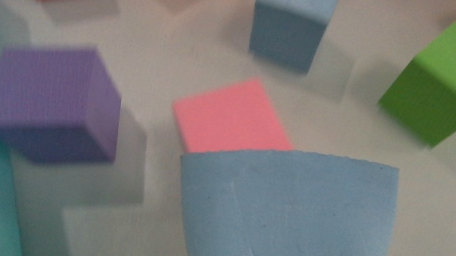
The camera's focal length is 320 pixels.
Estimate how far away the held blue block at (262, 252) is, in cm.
7.8
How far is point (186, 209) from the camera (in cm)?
7.7
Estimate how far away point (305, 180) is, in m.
0.078
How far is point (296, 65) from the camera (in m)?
0.285
